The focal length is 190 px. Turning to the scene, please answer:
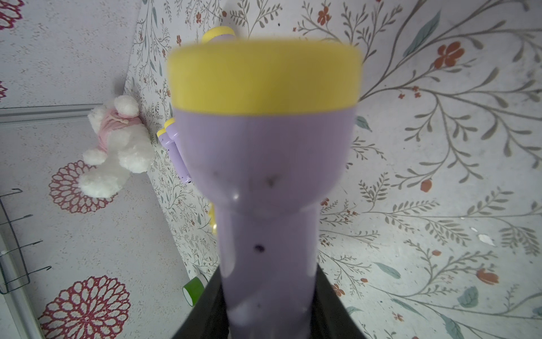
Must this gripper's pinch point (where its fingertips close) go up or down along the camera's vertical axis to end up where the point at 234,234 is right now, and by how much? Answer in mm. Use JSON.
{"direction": "up", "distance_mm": 30}

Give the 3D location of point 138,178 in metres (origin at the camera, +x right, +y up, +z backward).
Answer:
(-0.512, -0.045, -0.744)

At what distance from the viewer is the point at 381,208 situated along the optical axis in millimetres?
194

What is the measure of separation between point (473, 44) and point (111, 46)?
707 mm

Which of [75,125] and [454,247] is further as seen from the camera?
[75,125]

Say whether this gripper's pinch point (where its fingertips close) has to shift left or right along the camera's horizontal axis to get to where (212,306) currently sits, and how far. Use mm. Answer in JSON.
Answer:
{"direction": "left", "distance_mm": 21}

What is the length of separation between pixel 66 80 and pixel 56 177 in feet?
0.93

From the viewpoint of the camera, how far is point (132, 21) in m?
0.46

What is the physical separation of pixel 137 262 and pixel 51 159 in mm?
412

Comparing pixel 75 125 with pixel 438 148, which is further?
pixel 75 125

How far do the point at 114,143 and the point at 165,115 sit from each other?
179mm

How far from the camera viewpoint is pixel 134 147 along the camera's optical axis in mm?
454

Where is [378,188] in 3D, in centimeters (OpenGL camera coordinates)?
(11.1, -2.1, -19.1)

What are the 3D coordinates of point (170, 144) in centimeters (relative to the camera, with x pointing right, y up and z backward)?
(-21.5, 4.4, -41.3)

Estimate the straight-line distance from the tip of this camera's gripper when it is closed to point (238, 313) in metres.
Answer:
0.03

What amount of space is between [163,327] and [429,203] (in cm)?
88.6

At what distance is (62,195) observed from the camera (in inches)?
23.40

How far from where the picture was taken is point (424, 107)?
15.2 cm

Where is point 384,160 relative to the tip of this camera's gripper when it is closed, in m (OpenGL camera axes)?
(0.110, 0.055, -0.086)

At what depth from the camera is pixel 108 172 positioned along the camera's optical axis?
1.523 feet

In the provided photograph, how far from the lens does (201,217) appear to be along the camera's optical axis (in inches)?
19.34

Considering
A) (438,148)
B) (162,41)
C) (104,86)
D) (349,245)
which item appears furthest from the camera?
(104,86)

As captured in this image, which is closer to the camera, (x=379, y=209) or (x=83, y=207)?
(x=379, y=209)

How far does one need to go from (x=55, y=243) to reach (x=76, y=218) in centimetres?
7.5

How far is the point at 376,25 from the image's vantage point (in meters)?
0.16

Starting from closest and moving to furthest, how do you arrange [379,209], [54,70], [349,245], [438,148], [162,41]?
1. [438,148]
2. [379,209]
3. [349,245]
4. [162,41]
5. [54,70]

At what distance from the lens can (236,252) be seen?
0.06 meters
